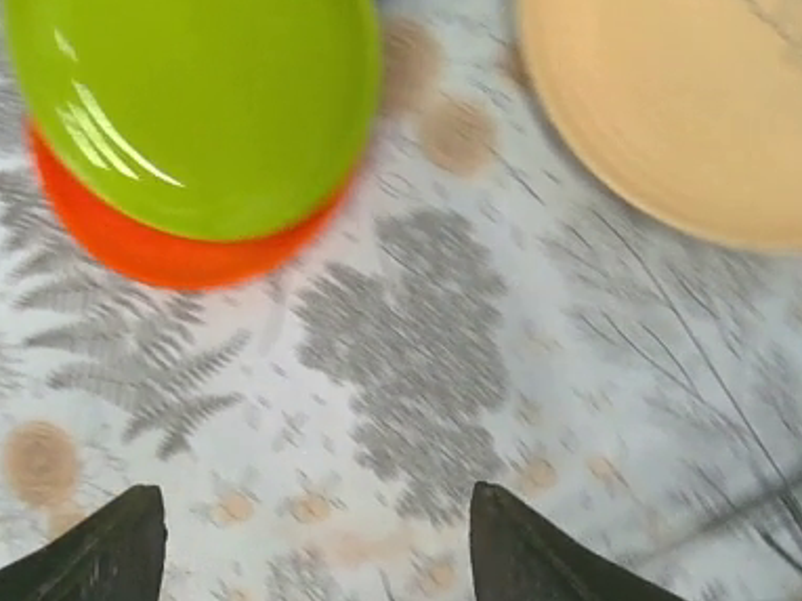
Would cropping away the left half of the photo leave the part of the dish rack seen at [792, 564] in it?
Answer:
yes
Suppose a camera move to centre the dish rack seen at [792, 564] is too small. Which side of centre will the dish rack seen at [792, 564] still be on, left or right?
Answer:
right
